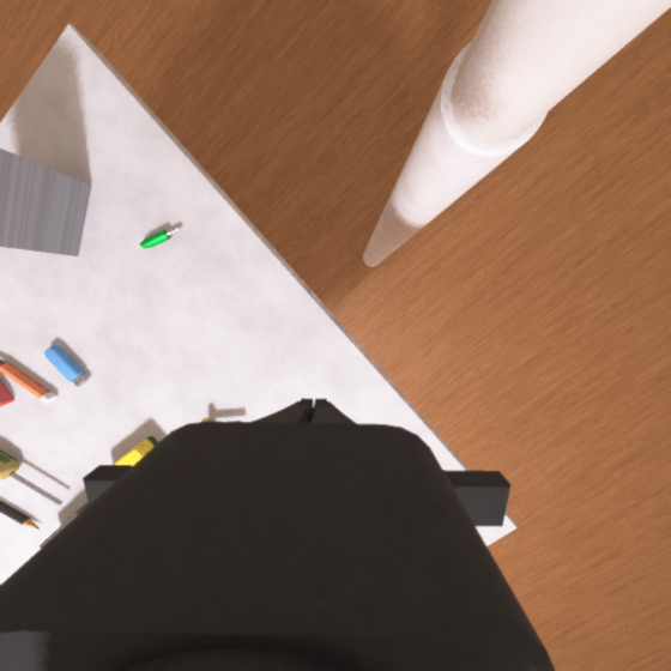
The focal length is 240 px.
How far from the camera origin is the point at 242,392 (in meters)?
0.278

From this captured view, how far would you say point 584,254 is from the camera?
1.108m

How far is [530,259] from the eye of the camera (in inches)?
44.16

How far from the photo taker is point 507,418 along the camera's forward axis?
4.152 ft

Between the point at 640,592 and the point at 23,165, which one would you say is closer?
the point at 23,165

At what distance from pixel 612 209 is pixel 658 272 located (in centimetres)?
37.0

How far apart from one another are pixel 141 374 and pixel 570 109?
1715 mm

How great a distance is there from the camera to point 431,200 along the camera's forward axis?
317 millimetres

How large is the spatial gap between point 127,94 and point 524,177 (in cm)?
139.6

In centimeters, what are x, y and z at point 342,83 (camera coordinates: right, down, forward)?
(2.8, -106.7, 102.9)

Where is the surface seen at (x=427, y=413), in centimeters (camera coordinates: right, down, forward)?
(48.3, 41.3, 128.0)

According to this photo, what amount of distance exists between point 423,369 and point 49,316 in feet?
4.099

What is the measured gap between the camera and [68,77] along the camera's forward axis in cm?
22.8

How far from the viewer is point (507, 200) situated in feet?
3.550

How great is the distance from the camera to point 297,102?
104.9 centimetres

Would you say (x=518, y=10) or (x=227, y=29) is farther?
(x=227, y=29)

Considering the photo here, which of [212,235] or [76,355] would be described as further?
[76,355]
